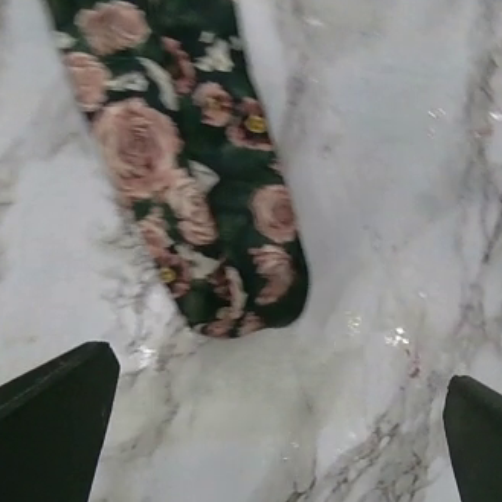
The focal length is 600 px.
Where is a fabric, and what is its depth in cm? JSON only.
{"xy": [150, 43], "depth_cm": 23.9}
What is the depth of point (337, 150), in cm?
25.3
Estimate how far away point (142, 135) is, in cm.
24.5
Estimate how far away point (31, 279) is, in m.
0.265
